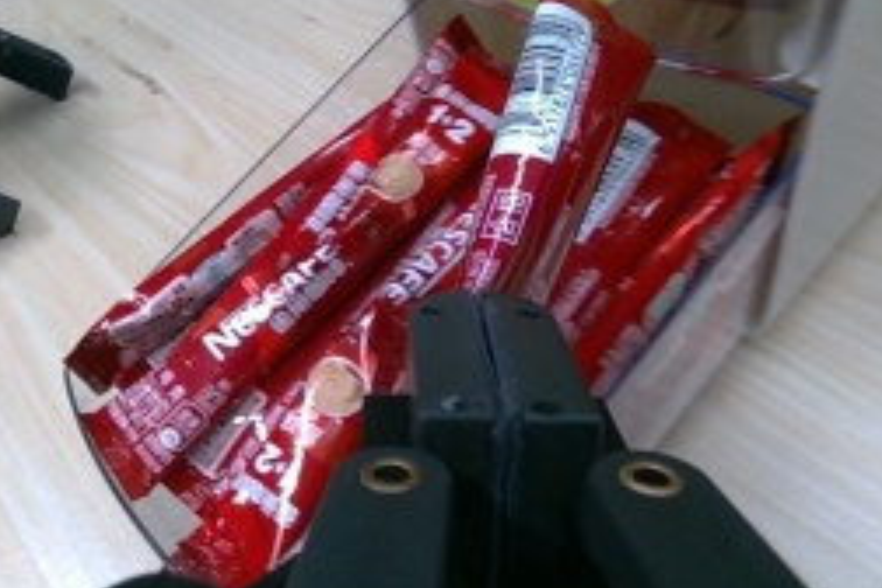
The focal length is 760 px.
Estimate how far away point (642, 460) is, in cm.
7.5
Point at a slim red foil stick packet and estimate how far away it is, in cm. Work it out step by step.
Position in the image: (341, 236)
Edge pixels: (107, 464), (498, 73)
Size in pixels = sqrt((498 - 107)^2 + (464 - 73)^2) = 553 px
Real size: about 14.4 cm
Distance from the camera = focal length * real size / size in pixels = 760 * 14.4 / 553 = 19.8 cm
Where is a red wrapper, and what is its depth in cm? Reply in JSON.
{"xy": [586, 61], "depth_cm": 11.6}
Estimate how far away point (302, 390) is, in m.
0.185
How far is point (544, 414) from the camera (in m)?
0.078
